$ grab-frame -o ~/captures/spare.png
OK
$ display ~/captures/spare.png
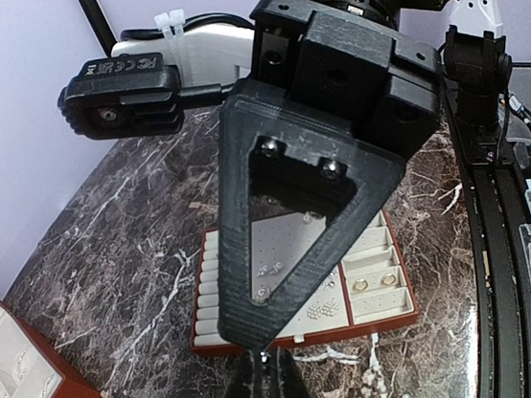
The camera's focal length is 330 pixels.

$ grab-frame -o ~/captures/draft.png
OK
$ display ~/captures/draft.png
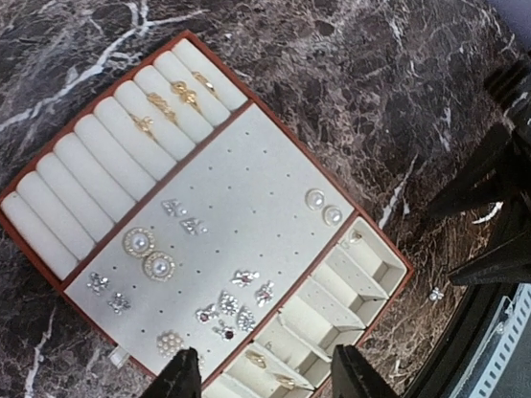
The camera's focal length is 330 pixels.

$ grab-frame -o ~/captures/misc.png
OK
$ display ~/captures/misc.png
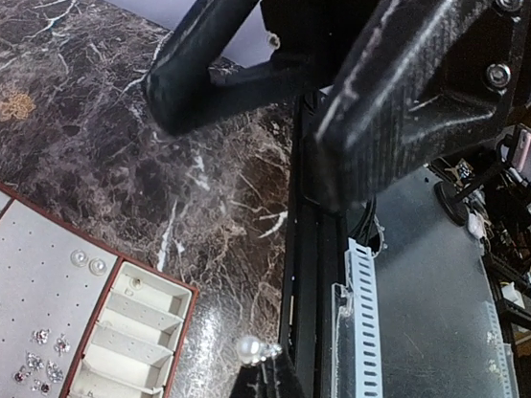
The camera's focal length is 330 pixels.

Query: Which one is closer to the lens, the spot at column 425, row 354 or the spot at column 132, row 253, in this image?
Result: The spot at column 132, row 253.
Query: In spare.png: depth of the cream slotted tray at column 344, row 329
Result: 262 mm.
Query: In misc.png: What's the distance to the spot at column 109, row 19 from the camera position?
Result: 401 mm.
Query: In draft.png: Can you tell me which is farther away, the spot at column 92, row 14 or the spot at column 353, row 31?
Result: The spot at column 353, row 31.
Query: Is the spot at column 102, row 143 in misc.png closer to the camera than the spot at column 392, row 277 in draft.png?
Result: No.
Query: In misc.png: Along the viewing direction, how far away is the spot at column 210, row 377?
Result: 216 mm.
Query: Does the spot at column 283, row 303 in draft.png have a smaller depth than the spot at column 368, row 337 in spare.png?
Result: Yes.
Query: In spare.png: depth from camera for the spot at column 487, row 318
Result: 239 mm.
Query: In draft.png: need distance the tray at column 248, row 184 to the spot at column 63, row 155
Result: 103 mm.
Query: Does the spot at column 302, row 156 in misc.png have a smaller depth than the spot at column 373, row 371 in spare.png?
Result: No.
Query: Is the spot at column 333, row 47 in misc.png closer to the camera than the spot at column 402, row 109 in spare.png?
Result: No.
